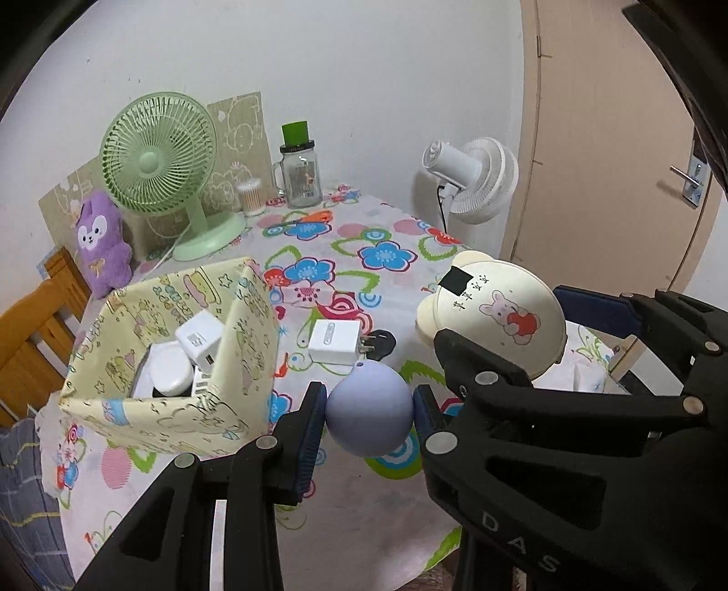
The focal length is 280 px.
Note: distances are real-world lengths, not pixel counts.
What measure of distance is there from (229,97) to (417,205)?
687 mm

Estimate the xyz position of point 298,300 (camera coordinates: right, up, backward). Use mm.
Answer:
(-83, 21, -332)

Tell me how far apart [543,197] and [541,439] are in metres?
1.282

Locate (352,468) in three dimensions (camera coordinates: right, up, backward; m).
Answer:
(-0.011, -0.117, -0.194)

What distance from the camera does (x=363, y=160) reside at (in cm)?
69.8

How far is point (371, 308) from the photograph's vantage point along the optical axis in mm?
318

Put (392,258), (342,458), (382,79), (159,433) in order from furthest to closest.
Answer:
(382,79), (392,258), (342,458), (159,433)

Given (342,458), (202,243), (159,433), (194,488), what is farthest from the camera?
(202,243)

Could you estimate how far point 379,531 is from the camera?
15.7cm

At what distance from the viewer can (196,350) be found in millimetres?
212

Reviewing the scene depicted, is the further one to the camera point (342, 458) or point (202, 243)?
point (202, 243)

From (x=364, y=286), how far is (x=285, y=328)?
110 millimetres

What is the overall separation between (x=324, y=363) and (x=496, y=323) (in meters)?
0.182

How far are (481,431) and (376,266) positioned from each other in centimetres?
33.0

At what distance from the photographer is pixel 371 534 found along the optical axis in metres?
0.156

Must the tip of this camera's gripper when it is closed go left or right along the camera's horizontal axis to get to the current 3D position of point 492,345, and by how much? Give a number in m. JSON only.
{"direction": "right", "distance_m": 0.058}

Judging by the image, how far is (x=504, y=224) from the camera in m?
1.236

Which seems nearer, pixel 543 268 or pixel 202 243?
pixel 202 243

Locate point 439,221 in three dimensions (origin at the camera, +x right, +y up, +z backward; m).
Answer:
(0.280, 0.370, -1.004)

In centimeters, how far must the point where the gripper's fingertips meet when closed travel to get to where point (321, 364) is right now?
14.7

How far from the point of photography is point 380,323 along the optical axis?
30.0 cm

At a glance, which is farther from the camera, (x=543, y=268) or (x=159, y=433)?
(x=543, y=268)

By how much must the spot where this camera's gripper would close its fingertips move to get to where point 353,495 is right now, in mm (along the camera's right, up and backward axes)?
(-9, -98, -48)

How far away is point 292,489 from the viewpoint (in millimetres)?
64

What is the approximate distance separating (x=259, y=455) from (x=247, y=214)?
60.0 centimetres

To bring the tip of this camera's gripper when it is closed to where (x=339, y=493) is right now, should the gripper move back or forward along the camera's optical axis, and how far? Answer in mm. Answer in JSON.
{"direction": "forward", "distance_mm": 50}

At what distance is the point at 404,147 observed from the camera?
73.2 cm
